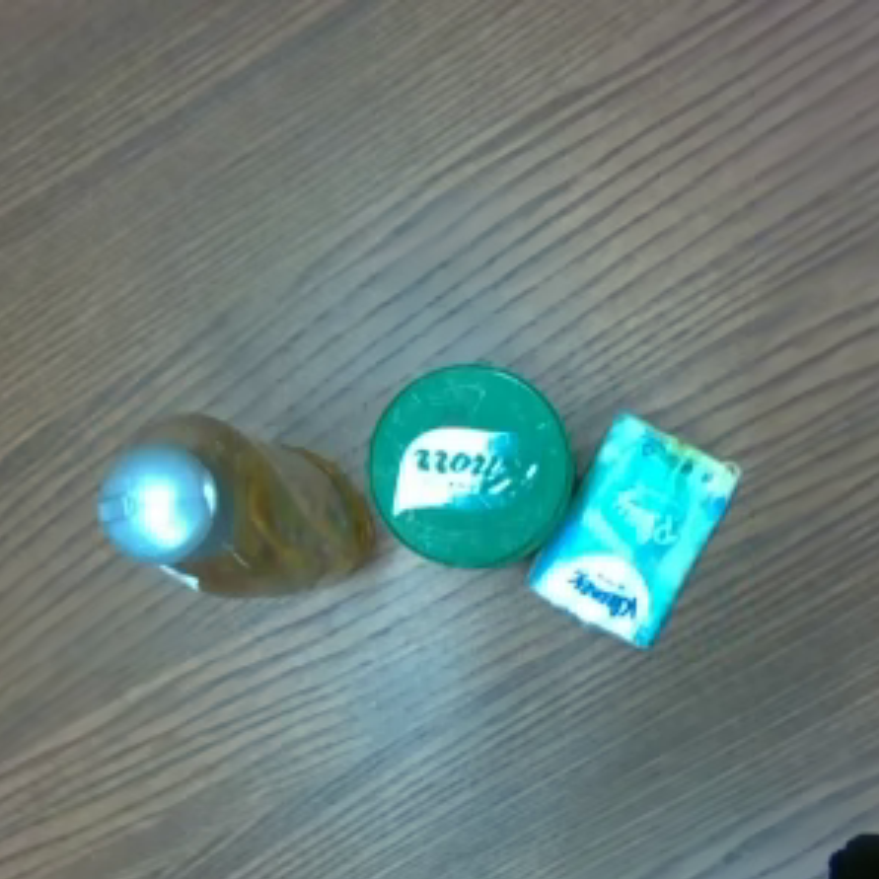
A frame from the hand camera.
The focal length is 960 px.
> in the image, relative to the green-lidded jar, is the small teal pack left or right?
right
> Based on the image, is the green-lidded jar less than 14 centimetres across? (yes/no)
Yes
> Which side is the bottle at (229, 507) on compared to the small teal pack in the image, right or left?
left
